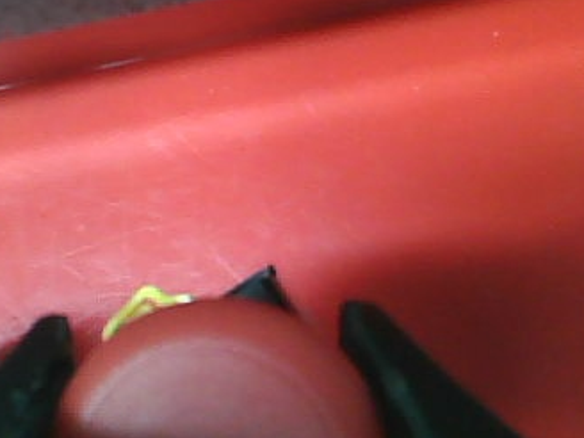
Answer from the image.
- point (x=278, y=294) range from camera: 202 mm
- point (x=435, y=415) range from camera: 88 mm
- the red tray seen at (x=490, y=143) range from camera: 213 mm
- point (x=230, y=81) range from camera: 218 mm
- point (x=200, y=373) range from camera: 86 mm
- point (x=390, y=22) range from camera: 218 mm
